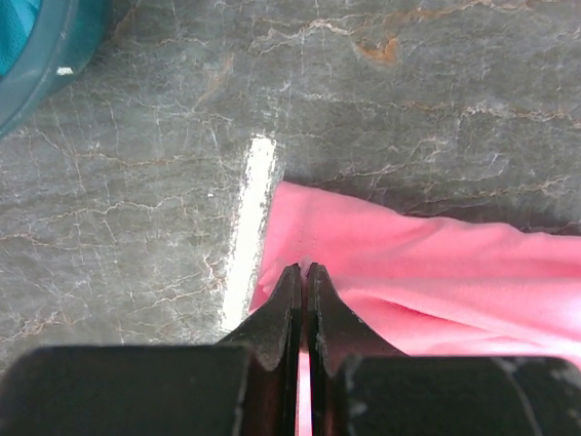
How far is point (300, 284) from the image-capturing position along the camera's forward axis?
0.122 meters

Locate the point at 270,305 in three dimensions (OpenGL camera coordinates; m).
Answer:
(-0.005, -0.022, -0.103)

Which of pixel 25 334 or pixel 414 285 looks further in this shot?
pixel 25 334

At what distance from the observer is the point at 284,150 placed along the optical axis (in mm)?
200

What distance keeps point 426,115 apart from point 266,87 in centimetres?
7.7

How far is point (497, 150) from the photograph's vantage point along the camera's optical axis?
0.189 m

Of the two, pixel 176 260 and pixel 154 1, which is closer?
pixel 154 1

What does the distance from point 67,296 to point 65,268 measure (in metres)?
0.017

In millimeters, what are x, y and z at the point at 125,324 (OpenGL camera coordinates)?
(-94, -61, -232)

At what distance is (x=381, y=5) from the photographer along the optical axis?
180 millimetres

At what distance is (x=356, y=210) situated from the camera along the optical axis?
195 mm

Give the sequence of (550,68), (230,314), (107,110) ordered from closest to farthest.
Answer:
(550,68) → (107,110) → (230,314)

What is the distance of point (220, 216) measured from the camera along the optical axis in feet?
0.695

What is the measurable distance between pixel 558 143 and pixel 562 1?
62mm

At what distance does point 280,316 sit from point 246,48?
0.142 metres

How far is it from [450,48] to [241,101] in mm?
100

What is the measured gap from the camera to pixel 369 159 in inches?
7.73

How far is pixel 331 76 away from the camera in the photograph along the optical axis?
7.48 inches

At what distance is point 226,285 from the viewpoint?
22.1cm

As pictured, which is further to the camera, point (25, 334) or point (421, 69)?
point (25, 334)

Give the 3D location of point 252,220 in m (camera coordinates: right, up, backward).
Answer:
(-0.020, -0.001, -0.211)

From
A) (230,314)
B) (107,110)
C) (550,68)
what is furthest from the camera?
(230,314)

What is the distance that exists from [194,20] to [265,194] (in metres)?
0.088
